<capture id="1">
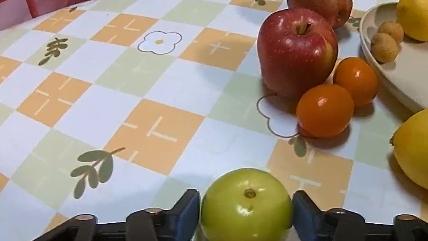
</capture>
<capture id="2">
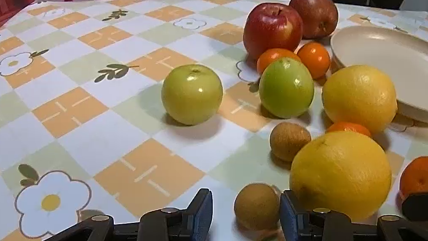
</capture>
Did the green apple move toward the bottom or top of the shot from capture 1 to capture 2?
top
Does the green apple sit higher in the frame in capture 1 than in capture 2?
no
